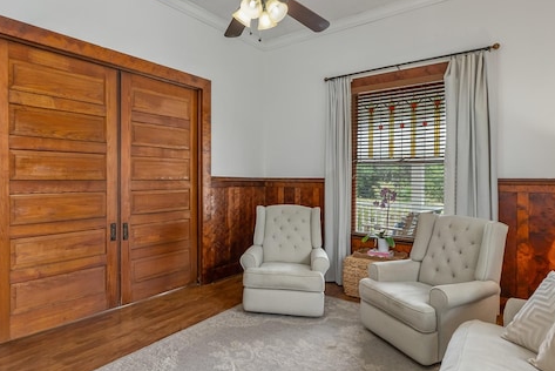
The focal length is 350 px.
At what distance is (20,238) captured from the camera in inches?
105

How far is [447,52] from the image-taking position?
12.1 ft

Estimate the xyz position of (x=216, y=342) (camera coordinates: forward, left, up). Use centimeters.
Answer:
(270, 48, -122)

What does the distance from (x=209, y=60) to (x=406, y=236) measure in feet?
10.1

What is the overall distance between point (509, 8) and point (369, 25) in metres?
1.38

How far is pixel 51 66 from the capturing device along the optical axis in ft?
9.26

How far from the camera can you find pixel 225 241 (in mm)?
4463

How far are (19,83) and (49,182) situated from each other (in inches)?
31.5

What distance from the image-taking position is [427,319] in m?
2.33

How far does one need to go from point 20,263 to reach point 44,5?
205 centimetres

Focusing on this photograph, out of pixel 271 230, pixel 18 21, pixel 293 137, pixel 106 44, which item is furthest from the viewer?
pixel 293 137

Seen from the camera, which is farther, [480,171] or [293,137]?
[293,137]

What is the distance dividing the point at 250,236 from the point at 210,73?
2208 mm

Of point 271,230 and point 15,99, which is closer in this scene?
point 15,99

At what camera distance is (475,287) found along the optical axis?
249 cm

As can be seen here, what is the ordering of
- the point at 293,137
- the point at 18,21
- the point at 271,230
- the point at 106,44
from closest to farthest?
the point at 18,21 < the point at 106,44 < the point at 271,230 < the point at 293,137

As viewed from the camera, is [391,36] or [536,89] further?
[391,36]

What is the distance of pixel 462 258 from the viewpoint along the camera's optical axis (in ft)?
9.22

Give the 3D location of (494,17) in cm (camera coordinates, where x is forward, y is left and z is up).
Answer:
(345, -208, 162)

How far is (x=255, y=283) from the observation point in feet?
10.6

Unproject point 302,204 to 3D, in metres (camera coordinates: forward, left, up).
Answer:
(4.75, -0.32, -0.26)

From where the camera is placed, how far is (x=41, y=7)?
2.67 m

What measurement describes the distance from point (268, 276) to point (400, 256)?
4.97ft
